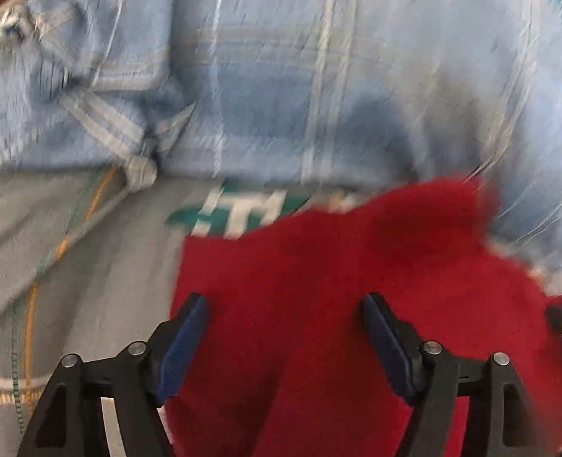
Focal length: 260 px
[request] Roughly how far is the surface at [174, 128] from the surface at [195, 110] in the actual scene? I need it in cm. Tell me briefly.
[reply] Going straight from the surface at [174, 128] to the surface at [195, 110] covers 2.1cm.
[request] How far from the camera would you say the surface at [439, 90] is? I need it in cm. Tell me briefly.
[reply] The surface at [439, 90] appears at a camera distance of 12.9cm.
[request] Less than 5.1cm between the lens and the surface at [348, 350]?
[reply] No.
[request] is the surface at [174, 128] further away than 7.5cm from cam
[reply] Yes.
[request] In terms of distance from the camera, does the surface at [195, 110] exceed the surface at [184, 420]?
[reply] Yes.
